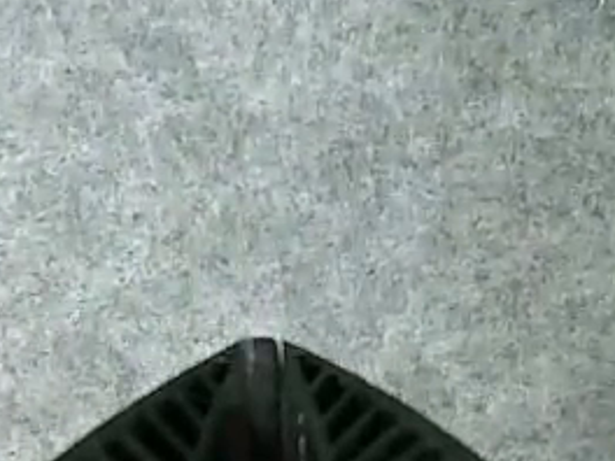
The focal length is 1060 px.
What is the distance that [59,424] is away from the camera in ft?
0.828

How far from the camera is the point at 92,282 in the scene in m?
0.247

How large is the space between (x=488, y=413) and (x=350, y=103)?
0.081 m

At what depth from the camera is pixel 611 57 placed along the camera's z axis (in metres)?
0.239

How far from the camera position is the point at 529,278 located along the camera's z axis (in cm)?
24.8

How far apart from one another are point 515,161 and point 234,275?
2.76 inches

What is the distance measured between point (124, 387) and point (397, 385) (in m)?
0.064

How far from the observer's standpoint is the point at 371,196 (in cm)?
24.4

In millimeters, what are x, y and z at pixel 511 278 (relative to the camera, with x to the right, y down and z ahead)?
(48, 11, 248)

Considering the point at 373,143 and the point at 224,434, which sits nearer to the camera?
the point at 224,434

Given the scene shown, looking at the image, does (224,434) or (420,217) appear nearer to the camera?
(224,434)

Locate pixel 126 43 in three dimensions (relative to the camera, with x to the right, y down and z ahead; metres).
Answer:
(-0.040, -0.042, 0.237)

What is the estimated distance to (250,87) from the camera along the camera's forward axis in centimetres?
23.9

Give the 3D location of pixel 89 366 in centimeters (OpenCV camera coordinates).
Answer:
(-5.1, 3.2, 25.0)

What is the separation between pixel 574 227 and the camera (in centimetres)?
24.6

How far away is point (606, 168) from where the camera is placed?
0.243 metres

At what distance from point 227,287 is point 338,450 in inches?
5.43

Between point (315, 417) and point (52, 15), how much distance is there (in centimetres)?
14.8

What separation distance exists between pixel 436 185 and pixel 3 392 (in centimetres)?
11.2

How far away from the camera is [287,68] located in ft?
0.782
